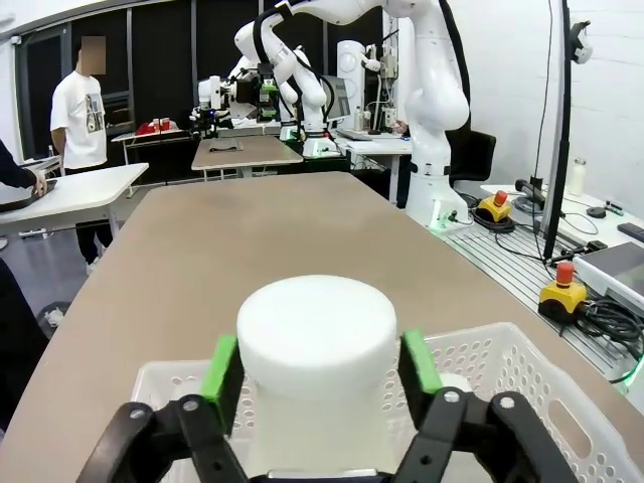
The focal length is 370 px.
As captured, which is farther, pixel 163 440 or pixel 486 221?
pixel 486 221

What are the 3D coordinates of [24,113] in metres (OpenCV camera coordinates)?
(-3.740, -1.705, 3.263)

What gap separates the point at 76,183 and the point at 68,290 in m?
1.413

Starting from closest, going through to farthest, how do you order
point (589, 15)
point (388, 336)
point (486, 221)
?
1. point (388, 336)
2. point (486, 221)
3. point (589, 15)

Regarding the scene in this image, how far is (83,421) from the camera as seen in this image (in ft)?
0.806

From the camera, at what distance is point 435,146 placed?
3.029 feet

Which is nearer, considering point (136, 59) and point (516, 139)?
point (516, 139)

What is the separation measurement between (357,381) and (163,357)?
29.7 centimetres

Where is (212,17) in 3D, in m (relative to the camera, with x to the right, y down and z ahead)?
(-1.343, -2.877, 3.773)

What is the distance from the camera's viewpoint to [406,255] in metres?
0.562

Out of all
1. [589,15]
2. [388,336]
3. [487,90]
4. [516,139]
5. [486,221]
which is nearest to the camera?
[388,336]

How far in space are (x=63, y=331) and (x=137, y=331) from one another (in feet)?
0.346

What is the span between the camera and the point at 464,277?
0.495 meters

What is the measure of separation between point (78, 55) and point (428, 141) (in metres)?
2.129

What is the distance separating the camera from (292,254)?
567 mm

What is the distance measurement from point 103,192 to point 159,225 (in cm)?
49.6

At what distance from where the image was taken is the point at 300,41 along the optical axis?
433.8cm

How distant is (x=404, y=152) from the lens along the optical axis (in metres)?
2.058

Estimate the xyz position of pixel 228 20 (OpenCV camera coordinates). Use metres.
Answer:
(-1.152, -2.862, 3.862)

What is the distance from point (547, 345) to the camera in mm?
342

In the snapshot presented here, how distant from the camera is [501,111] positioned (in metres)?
3.033

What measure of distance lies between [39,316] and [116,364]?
46.42 inches

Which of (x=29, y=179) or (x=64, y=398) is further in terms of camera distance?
(x=29, y=179)
